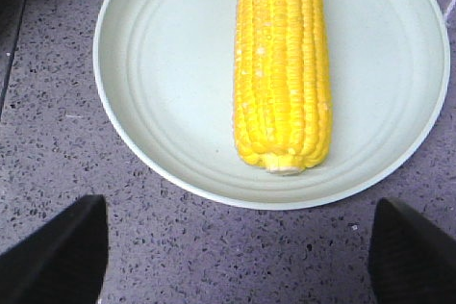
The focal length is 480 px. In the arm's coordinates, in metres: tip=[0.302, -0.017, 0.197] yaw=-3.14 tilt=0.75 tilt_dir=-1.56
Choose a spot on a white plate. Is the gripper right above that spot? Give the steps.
White plate: at (164, 34)
Where the gripper would land: (242, 267)
Gap right in the image: about -0.049 m
Gap up in the image: about 0.133 m
Image right, in the arm's axes = (cos(yaw), sin(yaw)) = (cos(-3.14), sin(-3.14)) = (-1.000, -0.002)
Image up, in the arm's axes = (-sin(yaw), cos(yaw)) = (0.002, -1.000)
Move = gap right * image right + gap up * image up = -0.049 * (-1.000, -0.002) + 0.133 * (0.002, -1.000) = (0.049, -0.133) m
Goal = tip + move = (0.302, -0.017) + (0.049, -0.133) = (0.351, -0.150) m
Length of the move = sqrt(0.049^2 + (-0.133)^2) = 0.142 m
Lined up (within 0.02 m)? 0.142 >= 0.02, so no
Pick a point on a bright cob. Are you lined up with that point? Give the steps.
Bright cob: at (281, 69)
Where the gripper would land: (242, 267)
Gap right in the image: about 0.018 m
Gap up in the image: about 0.088 m
Image right, in the arm's axes = (cos(yaw), sin(yaw)) = (cos(-3.14), sin(-3.14)) = (-1.000, -0.002)
Image up, in the arm's axes = (-sin(yaw), cos(yaw)) = (0.002, -1.000)
Move = gap right * image right + gap up * image up = 0.018 * (-1.000, -0.002) + 0.088 * (0.002, -1.000) = (-0.018, -0.088) m
Goal = tip + move = (0.302, -0.017) + (-0.018, -0.088) = (0.284, -0.105) m
Length of the move = sqrt((-0.018)^2 + (-0.088)^2) = 0.090 m
Lined up (within 0.02 m)? 0.090 >= 0.02, so no
